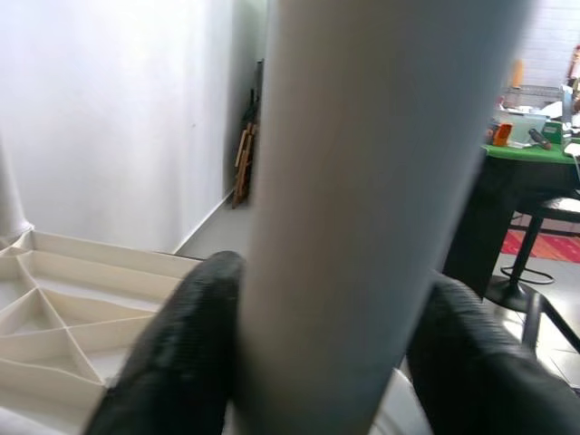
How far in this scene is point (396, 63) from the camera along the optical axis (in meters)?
0.05

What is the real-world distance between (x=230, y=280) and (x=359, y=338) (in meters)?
0.03

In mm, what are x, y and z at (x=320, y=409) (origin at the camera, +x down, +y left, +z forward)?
(34, -5, 66)

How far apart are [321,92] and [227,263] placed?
41 millimetres

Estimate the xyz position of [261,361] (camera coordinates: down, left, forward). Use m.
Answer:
(0.025, 0.006, 0.065)

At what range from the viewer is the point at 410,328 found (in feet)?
0.23

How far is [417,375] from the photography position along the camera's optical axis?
0.240ft

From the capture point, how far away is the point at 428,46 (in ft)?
0.17

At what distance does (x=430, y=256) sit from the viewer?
0.06 meters

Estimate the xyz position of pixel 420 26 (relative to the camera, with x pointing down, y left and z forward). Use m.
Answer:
(-0.027, -0.018, 0.052)

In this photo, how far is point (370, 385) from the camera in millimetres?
67

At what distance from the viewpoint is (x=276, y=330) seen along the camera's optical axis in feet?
0.20

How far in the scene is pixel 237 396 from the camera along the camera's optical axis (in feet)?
0.23

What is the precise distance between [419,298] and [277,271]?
1.02 inches

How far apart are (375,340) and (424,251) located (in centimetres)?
1.7

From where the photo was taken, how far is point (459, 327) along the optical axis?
65 mm

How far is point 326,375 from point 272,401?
1.2cm
